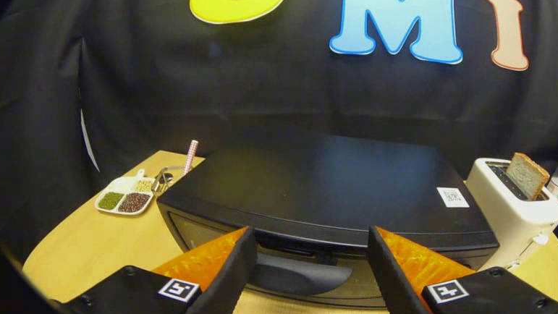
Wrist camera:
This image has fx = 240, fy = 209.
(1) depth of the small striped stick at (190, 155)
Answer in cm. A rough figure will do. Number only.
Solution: 45
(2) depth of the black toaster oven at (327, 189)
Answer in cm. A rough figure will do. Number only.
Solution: 24
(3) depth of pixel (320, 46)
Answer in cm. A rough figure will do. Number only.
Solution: 51
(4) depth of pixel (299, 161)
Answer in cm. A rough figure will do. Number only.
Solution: 30
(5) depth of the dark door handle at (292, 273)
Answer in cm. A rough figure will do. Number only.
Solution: 15
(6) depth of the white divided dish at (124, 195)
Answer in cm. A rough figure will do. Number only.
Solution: 51
